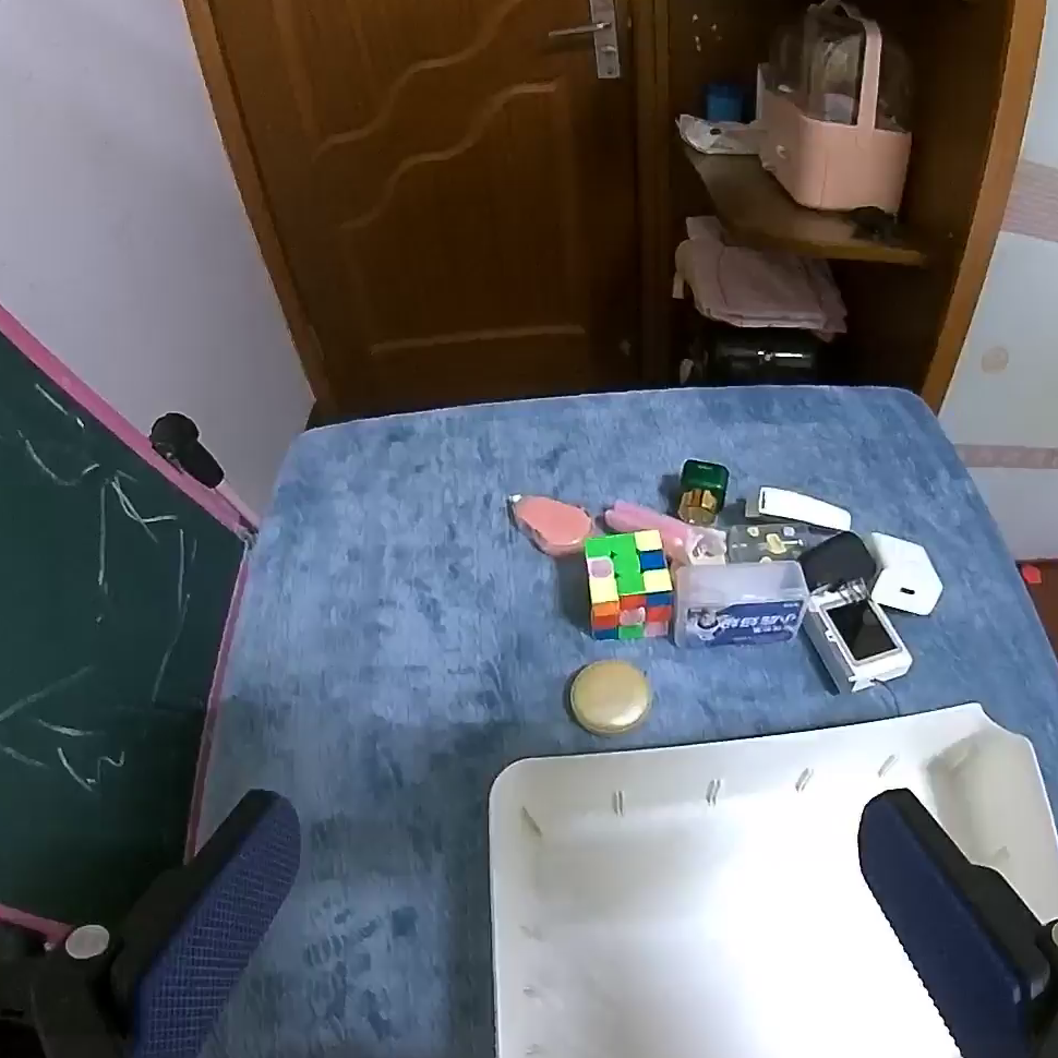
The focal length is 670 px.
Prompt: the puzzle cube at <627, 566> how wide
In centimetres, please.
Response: ~5.5 centimetres

